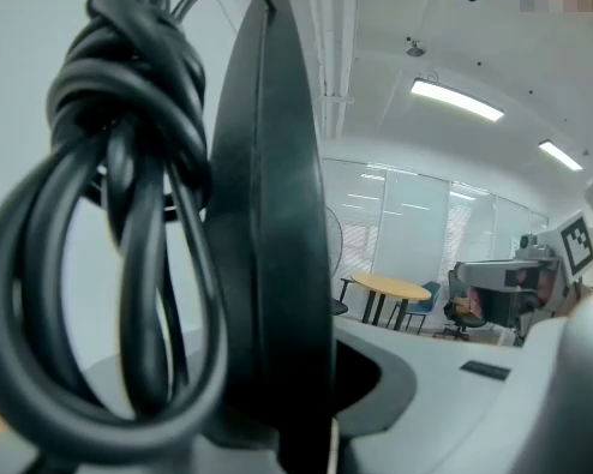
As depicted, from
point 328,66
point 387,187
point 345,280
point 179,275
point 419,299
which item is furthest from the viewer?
point 387,187

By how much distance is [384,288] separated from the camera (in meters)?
1.763

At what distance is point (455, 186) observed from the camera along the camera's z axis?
2.314 meters

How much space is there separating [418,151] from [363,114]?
3.404ft

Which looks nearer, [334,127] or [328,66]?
[328,66]

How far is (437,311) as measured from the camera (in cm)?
237.3

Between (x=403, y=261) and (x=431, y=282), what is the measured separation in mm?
508

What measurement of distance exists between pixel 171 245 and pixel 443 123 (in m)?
3.833

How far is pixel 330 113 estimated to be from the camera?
185.5 centimetres

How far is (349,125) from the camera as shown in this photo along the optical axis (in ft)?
7.906

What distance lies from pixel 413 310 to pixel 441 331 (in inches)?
42.33

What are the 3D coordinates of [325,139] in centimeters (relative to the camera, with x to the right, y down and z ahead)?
(45.2, -144.5, 246.7)

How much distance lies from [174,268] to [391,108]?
3297mm

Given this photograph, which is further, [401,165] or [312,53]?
[401,165]

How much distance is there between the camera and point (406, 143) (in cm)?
235.5

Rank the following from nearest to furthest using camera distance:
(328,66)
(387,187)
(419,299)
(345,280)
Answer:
(328,66)
(419,299)
(345,280)
(387,187)

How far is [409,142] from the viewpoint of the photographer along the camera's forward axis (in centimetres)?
234.5

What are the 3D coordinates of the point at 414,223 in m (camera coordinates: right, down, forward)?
(1.737, -0.169, 2.414)

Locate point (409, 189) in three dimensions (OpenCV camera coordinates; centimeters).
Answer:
(169.2, -68.6, 240.3)

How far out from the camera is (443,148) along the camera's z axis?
2.282 m

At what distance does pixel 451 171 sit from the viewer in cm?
230.7

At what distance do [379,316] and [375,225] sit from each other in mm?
1289
